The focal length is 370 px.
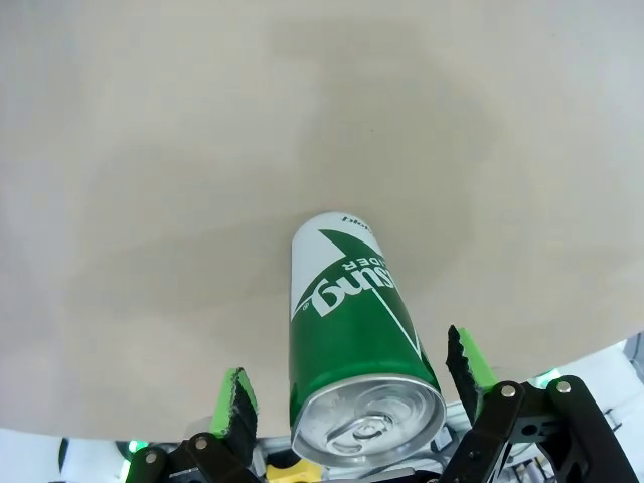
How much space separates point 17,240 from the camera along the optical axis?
20.3cm

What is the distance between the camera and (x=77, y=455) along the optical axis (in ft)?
1.33

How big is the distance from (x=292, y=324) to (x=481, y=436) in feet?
0.24

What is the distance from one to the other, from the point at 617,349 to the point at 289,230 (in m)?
0.57

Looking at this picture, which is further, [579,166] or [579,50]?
[579,166]

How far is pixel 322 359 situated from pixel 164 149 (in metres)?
0.15

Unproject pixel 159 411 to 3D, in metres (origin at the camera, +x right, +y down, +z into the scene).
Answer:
(-0.149, 0.148, 0.286)

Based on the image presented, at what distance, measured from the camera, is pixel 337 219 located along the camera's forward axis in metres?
0.20

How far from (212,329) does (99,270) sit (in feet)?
0.30

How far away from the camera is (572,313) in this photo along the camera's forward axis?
0.879 feet

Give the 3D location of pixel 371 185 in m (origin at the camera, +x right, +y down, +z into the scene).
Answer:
(0.028, -0.036, 0.207)

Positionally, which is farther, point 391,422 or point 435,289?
point 435,289

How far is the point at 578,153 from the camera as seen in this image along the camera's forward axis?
0.20 m

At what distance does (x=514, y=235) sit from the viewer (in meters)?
0.23

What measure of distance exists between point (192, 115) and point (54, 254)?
0.15m

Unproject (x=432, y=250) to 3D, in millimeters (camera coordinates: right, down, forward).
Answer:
(70, 1, 229)

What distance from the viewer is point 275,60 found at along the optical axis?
0.564ft

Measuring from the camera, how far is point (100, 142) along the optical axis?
18.2 cm

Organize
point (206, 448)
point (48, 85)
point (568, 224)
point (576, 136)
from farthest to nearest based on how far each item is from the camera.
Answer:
point (568, 224), point (576, 136), point (48, 85), point (206, 448)

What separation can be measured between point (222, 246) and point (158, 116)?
0.09 m

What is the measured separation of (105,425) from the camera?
0.975 ft

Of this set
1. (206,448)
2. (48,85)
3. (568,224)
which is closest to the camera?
(206,448)

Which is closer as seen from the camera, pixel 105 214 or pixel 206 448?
pixel 206 448
